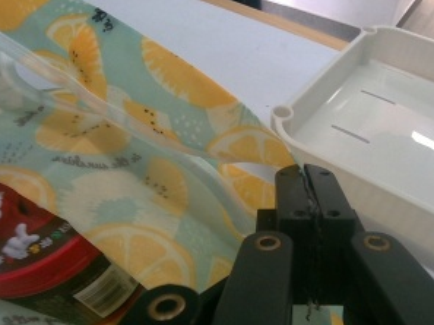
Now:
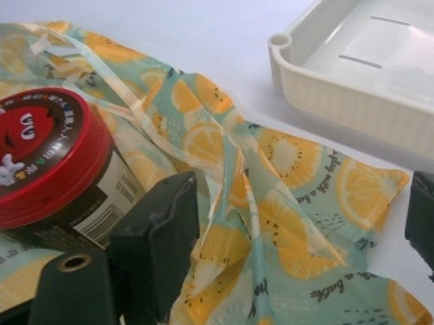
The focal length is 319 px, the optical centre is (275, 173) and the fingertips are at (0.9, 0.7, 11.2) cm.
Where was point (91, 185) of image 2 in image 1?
[95, 258]
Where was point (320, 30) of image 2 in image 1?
[318, 99]
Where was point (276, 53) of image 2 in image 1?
[279, 125]
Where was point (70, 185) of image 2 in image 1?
[80, 258]
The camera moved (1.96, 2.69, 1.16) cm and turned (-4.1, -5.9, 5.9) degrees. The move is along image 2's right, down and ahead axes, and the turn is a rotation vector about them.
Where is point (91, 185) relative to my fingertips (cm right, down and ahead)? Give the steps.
Same point in image 1: (95, 258)
Lens distortion: small
Without the rotation = (95, 258) rotated by (4.1, 5.9, -5.9) degrees = (146, 246)
Shift in y = 246 - 185 = 61 px
Pixels from centre = 246 - 173 = 73 px
Depth = (focal length × move down - pixels from centre × move ahead) / shift = (319 × 2.69 - 73 × 1.16) / 61 = (858.11 - 84.68) / 61 = 773.43 / 61 = 12.7 cm
Right of the camera = (x - centre x) × depth / focal length = (91 - 275) × 12.7 / 319 = -7.3 cm
Down from the camera = (y - centre y) × depth / focal length = (185 - 173) × 12.7 / 319 = 0.5 cm
Offset = (right, down, depth) - fingertips = (-7.3, 0.5, 12.7) - (0.9, 0.7, 11.2) = (-8.2, -0.2, 1.5) cm
Would the fingertips close on that exact spot? no
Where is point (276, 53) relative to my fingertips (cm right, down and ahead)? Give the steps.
Same point in image 1: (279, 125)
Lens distortion: small
Without the rotation = (279, 125) rotated by (4.1, 5.9, -5.9) degrees = (306, 99)
Shift in y = 99 - 53 = 46 px
Pixels from centre = 99 - 173 = -74 px
Depth = (focal length × move down - pixels from centre × move ahead) / shift = (319 × 2.69 - (-74) × 1.16) / 46 = (858.11 - (-85.84)) / 46 = 943.95 / 46 = 20.5 cm
Right of the camera = (x - centre x) × depth / focal length = (276 - 275) × 20.5 / 319 = 0.1 cm
Down from the camera = (y - centre y) × depth / focal length = (53 - 173) × 20.5 / 319 = -7.7 cm
Offset = (right, down, depth) - fingertips = (0.1, -7.7, 20.5) - (0.9, 0.7, 11.2) = (-0.8, -8.4, 9.3) cm
Would the fingertips close on that exact spot? no
